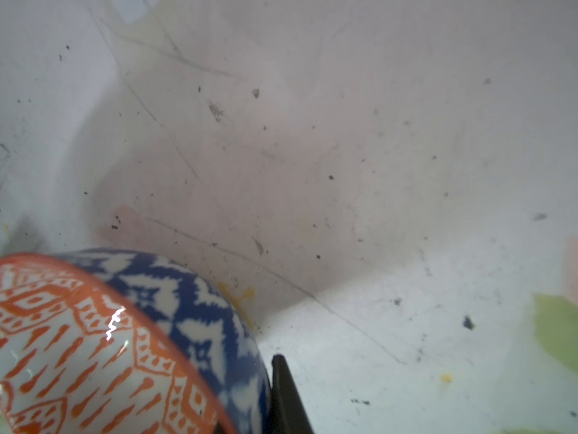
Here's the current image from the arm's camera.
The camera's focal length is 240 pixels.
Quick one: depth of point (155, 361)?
11.0 cm
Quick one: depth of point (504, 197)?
8.8 cm
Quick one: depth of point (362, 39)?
8.3 cm
